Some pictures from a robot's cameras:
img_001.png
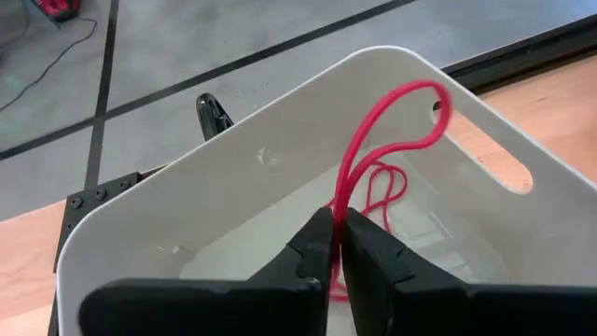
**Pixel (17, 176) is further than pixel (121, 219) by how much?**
136.0 cm

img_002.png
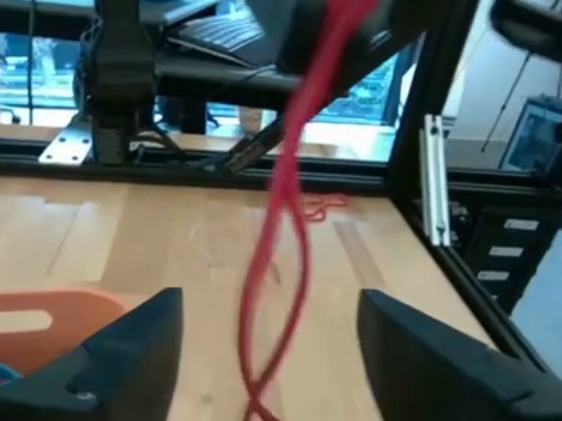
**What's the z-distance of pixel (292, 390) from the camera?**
31.1 cm

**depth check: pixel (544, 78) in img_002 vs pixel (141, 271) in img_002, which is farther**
pixel (544, 78) in img_002

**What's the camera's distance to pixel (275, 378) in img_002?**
31.8 cm

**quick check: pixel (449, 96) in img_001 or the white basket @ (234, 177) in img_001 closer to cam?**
pixel (449, 96) in img_001

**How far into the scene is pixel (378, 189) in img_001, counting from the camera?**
20.5 cm

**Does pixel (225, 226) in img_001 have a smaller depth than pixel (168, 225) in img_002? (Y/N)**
Y

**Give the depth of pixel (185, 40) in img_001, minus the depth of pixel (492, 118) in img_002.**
-156.0 cm

